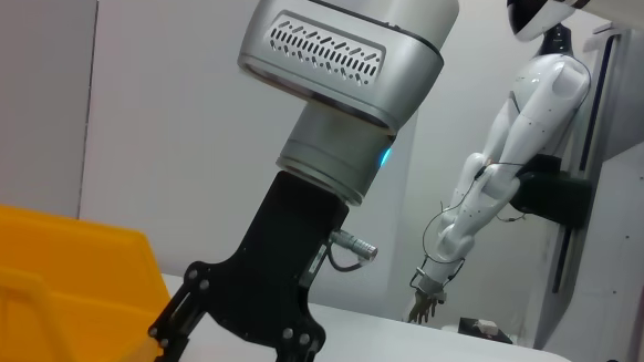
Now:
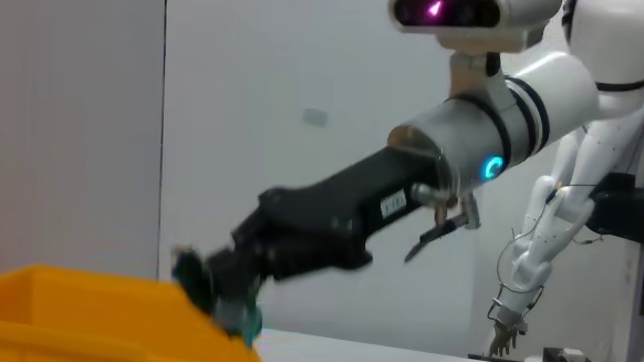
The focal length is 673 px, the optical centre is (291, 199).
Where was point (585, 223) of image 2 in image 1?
[510, 200]
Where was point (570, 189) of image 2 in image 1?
[498, 167]
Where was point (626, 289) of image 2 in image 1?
[542, 266]
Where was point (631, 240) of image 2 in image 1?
[551, 221]
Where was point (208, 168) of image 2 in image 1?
[138, 111]
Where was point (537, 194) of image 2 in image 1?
[467, 170]
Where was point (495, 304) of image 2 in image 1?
[418, 274]
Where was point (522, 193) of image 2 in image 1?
[454, 168]
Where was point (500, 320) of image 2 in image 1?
[421, 288]
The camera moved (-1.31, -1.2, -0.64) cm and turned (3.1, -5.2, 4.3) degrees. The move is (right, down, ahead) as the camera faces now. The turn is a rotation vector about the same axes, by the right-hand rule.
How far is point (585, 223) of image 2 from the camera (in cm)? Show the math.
Same point in image 1: (510, 200)
Lens distortion: small
With the camera's turn undone = (510, 200) rotated by (-3.1, 5.2, -4.3) degrees = (581, 218)
Disparity in y = 218 - 223 = -5 px, too small to triangulate
Estimated depth ≈ 186.5 cm
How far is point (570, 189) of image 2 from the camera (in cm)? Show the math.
Same point in image 1: (498, 167)
Lens distortion: small
With the camera's turn undone = (498, 167) rotated by (-3.1, 5.2, -4.3) degrees = (565, 185)
Disparity in x = 565 - 570 = -5 px, too small to triangulate
Estimated depth ≈ 184.0 cm
